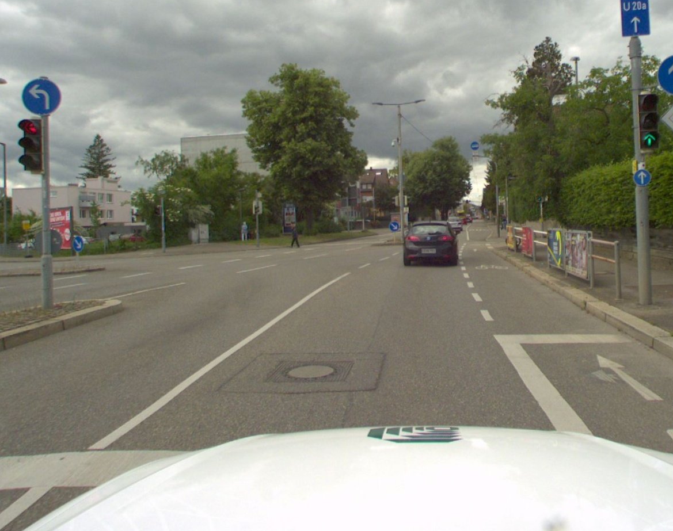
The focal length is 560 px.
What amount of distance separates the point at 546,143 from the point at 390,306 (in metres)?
14.0

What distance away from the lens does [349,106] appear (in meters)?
48.3

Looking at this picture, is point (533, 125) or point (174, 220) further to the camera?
point (174, 220)

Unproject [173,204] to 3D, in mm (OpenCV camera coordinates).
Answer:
(-10957, -4279, 40034)

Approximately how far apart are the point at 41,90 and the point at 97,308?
3.60m

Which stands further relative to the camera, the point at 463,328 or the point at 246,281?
the point at 246,281

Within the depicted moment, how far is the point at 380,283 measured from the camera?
43.5ft

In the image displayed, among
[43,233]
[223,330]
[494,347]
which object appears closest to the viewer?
[494,347]

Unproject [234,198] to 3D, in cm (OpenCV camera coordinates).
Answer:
(-878, -594, 5057)

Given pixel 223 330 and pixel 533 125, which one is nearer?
pixel 223 330

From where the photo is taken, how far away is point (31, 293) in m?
14.7

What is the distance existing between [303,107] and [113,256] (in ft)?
62.8

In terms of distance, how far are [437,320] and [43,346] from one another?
5196 mm

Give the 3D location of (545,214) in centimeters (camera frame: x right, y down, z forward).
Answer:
(1272, -300, 3238)

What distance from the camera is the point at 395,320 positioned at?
8.30m

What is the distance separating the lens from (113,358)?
6835mm

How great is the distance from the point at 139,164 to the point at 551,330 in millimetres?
38014

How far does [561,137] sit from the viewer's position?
2118cm

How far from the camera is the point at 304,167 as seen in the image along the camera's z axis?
4521 centimetres

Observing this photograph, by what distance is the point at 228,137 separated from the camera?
68.0 metres

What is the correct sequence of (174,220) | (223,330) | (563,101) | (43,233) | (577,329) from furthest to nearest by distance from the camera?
(43,233) > (174,220) > (563,101) > (223,330) > (577,329)

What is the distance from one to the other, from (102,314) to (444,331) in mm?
5758

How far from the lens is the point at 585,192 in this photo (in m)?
17.5
